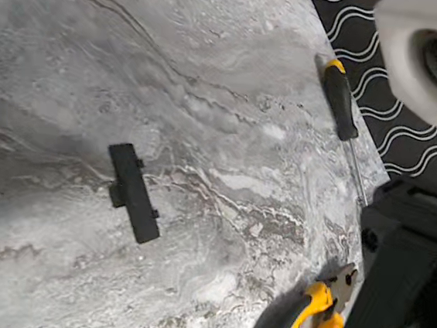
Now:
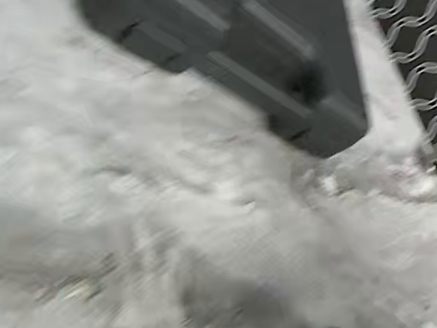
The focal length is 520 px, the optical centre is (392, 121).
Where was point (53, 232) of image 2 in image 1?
out of view
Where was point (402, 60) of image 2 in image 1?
out of view
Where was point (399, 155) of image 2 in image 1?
out of view
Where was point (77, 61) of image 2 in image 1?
out of view
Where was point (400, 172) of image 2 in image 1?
out of view
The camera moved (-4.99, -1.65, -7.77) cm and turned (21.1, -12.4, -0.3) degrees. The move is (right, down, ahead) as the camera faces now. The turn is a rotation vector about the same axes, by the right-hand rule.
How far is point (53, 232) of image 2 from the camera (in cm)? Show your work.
In image 1: out of view, so can't triangulate
Depth ≈ 25.2 cm
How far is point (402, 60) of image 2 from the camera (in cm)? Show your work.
In image 1: out of view, so can't triangulate
Depth ≈ 86.4 cm
